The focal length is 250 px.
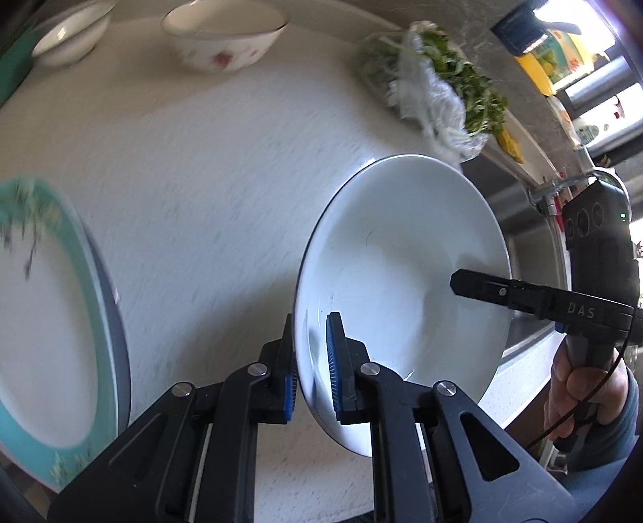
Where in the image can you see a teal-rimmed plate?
[48,322]

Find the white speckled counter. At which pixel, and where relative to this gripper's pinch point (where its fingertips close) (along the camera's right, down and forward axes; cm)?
(200, 193), offset (-8.0, -8.7, 3.2)

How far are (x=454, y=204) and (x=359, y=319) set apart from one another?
80mm

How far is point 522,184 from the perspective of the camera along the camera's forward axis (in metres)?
0.477

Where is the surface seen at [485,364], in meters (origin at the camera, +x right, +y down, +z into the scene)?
(0.108, 0.062, 0.123)

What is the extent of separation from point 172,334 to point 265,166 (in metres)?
0.140

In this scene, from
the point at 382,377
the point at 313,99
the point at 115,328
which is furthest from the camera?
the point at 313,99

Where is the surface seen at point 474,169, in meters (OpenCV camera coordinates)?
(0.367, -0.220, 0.461)

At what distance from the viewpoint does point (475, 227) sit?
0.125m

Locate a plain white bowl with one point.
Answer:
[68, 40]

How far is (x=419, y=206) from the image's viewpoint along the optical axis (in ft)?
0.396

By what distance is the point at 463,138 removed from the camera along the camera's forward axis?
0.233m

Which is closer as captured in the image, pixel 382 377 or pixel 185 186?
pixel 382 377

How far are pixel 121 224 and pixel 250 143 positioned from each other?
4.65 inches

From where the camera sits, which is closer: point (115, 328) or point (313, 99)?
point (115, 328)

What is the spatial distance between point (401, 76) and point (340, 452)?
0.376 metres

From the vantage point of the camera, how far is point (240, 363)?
154 millimetres

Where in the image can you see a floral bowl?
[225,36]

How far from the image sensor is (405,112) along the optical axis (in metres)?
0.234

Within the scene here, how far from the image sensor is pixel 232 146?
177mm

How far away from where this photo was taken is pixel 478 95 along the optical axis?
208mm
